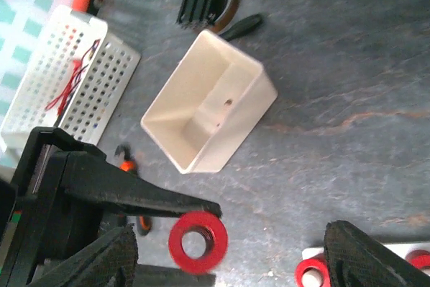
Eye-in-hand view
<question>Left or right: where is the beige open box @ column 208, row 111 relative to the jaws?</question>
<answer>left</answer>
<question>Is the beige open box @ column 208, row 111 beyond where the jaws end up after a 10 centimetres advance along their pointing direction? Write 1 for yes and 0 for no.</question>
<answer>1</answer>
